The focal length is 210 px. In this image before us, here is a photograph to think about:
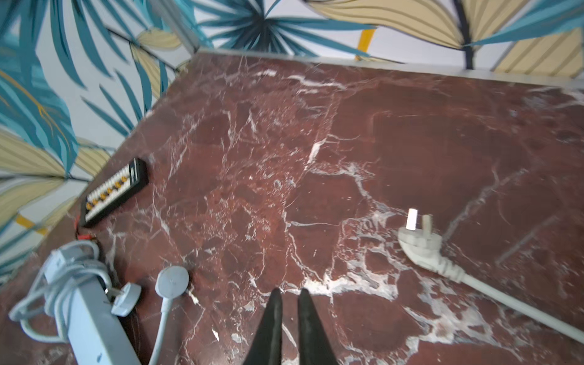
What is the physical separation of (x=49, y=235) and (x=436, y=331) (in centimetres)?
69.2

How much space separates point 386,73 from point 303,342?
13.77 inches

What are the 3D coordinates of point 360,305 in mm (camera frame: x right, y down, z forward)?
(68, 113, 208)

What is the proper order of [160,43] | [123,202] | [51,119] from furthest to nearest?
[160,43], [51,119], [123,202]

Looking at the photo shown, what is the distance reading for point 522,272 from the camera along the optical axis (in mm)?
181

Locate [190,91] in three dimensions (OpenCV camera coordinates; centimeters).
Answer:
(-24.1, -20.3, 48.9)

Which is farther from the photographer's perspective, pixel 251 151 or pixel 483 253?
pixel 251 151

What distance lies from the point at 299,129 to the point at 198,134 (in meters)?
0.213

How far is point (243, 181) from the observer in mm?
322

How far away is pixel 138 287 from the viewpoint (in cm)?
29.1

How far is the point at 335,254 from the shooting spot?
235mm

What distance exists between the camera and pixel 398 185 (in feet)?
0.798

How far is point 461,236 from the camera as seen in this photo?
0.671 feet

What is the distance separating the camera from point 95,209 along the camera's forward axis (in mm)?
388

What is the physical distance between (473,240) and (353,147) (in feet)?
0.503

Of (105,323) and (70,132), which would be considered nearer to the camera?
(105,323)

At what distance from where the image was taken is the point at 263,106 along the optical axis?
1.243 feet

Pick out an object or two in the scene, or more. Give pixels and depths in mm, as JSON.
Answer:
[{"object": "plug", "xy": [420, 245], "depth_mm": 192}]
